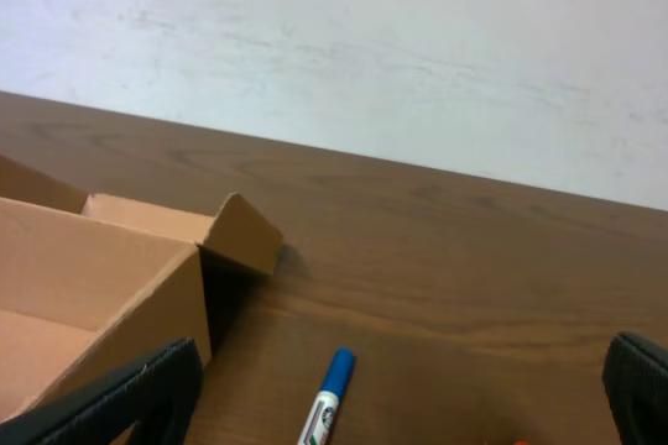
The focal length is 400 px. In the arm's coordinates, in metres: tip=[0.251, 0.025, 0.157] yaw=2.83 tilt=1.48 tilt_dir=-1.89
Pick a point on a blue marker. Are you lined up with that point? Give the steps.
Blue marker: at (335, 382)
Spot straight below the gripper: below the image
Offset right in the image ≈ -0.018 m
Offset up in the image ≈ 0.113 m
Image right, in the arm's axes = (cos(yaw), sin(yaw)) = (cos(2.83), sin(2.83)) = (-0.952, 0.307)
Image up, in the arm's axes = (-sin(yaw), cos(yaw)) = (-0.307, -0.952)
Move = offset right × image right + offset up × image up = -0.018 × (-0.952, 0.307) + 0.113 × (-0.307, -0.952) = (-0.018, -0.113) m
New position = tip + move = (0.251, 0.025) + (-0.018, -0.113) = (0.233, -0.088) m
Length of the move = √((-0.018)² + (-0.113)²) = 0.114 m
Lined up (within 0.02 m)? 0.114 ≥ 0.02, so no
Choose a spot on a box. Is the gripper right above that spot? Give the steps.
Box: at (102, 297)
Spot straight below the gripper: below the image
Offset right in the image ≈ -0.177 m
Offset up in the image ≈ 0.136 m
Image right, in the arm's axes = (cos(yaw), sin(yaw)) = (cos(2.83), sin(2.83)) = (-0.952, 0.307)
Image up, in the arm's axes = (-sin(yaw), cos(yaw)) = (-0.307, -0.952)
Move = offset right × image right + offset up × image up = -0.177 × (-0.952, 0.307) + 0.136 × (-0.307, -0.952) = (0.127, -0.184) m
New position = tip + move = (0.251, 0.025) + (0.127, -0.184) = (0.378, -0.159) m
Length of the move = √(0.127² + (-0.184)²) = 0.224 m
Lined up (within 0.02 m)? 0.224 ≥ 0.02, so no
